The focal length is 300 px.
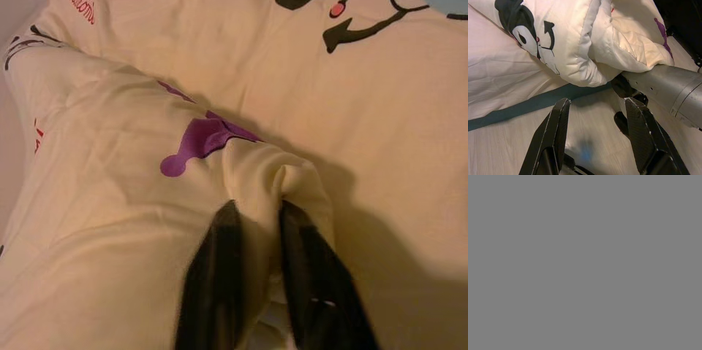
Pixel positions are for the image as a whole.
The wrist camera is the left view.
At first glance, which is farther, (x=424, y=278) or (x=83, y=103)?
(x=83, y=103)

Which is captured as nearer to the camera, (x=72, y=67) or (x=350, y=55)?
(x=350, y=55)

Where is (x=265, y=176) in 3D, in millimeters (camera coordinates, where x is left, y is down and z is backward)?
(-11, 2, -105)

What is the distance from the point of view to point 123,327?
0.321 feet

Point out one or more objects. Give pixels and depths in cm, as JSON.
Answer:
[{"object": "quilt", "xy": [286, 182], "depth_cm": 10.3}]

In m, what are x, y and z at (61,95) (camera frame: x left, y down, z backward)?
(0.142, -0.063, -0.243)

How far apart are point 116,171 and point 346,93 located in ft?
0.399

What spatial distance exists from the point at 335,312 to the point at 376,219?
68 millimetres

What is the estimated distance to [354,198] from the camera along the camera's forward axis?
133 mm

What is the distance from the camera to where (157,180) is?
5.21 inches

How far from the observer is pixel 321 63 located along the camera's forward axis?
0.171 meters

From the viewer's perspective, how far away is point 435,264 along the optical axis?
10.6cm

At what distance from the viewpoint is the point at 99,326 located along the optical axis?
10.1 cm

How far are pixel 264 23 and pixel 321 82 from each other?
8.3cm

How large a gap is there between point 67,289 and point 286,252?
9.1 cm

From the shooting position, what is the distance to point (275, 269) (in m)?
0.093

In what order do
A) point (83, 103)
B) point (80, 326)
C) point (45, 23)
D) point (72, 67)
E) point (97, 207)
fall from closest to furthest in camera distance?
1. point (80, 326)
2. point (97, 207)
3. point (83, 103)
4. point (72, 67)
5. point (45, 23)

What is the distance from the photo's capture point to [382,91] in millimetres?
139
